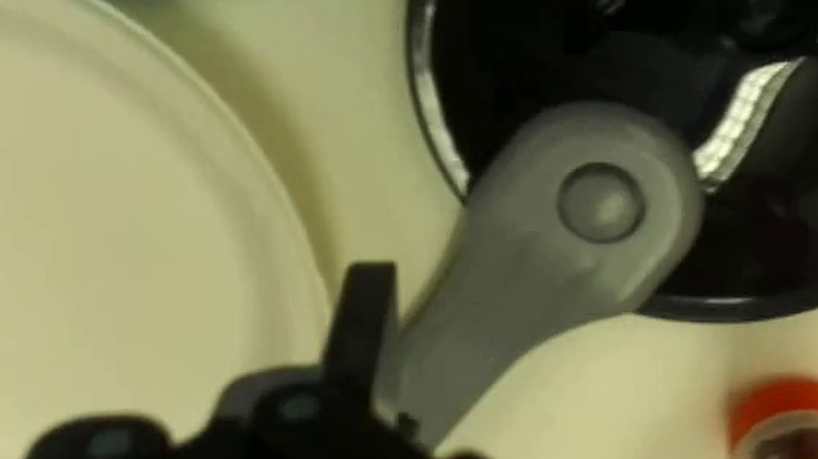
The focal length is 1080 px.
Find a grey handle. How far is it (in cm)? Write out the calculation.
Location: (548, 253)
Opposite edges: (461, 211), (585, 324)
Apparent size = sqrt((585 - 461)^2 + (324 - 211)^2) = 168 px
Physical size ≈ 3.6 cm
Distance = focal length * physical size / apparent size = 1080 * 3.6 / 168 = 23.1 cm
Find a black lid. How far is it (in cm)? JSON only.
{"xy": [705, 21], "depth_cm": 21.2}
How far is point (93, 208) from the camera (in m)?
0.267
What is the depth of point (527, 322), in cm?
23.7
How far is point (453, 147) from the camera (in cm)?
23.3
